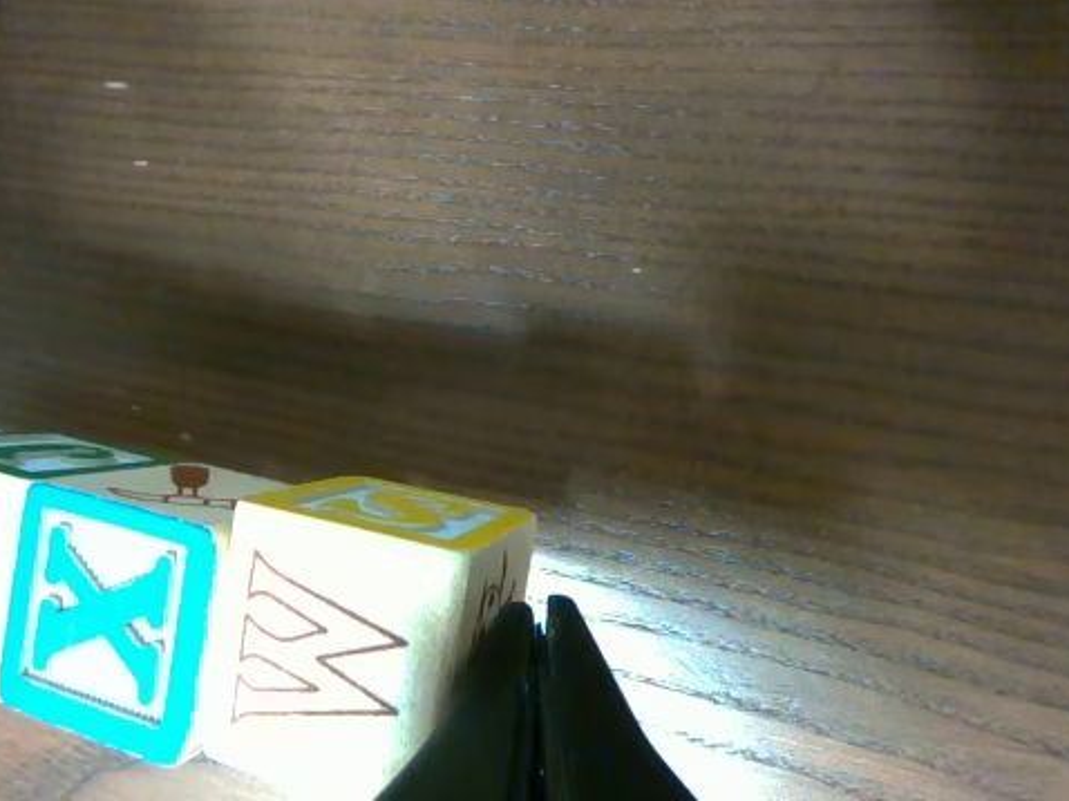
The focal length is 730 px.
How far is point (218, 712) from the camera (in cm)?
8.4
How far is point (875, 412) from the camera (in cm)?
11.9
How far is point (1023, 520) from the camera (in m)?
0.114
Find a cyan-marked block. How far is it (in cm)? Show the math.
Position in the image: (106, 636)
Opposite edges: (92, 736), (125, 504)
Size in the image = √((125 − 92)² + (736 − 504)²) = 234 px
True size ≈ 3.0 cm
Distance = focal length × true size ÷ size in the image = 730 × 3.0 ÷ 234 = 9.4 cm
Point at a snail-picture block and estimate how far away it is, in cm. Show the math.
Position in the image: (374, 573)
Opposite edges: (215, 614), (460, 663)
Size in the image = √((460 − 215)² + (663 − 614)²) = 250 px
True size ≈ 2.9 cm
Distance = focal length × true size ÷ size in the image = 730 × 2.9 ÷ 250 = 8.5 cm
